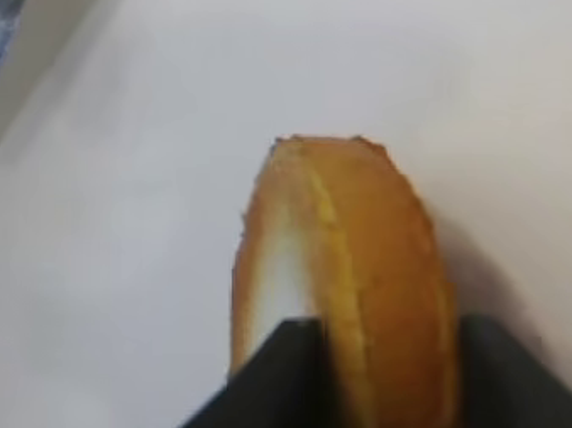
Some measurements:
Point (210, 71) has a depth from the camera of 21.0 centimetres.
The depth of point (317, 166) is 12.6 centimetres.
Relative to the camera, point (16, 349) sits at a depth of 26.3 centimetres.
Point (317, 166) lies at a distance from point (82, 109) of about 12.6 centimetres.
The real-world distance between point (210, 71) and point (26, 415) is approximately 12.5 centimetres.
The estimated depth of point (26, 415) from the camera is 26.3 centimetres.
Depth-wise, of point (82, 109) and point (432, 16), the nearer is point (432, 16).
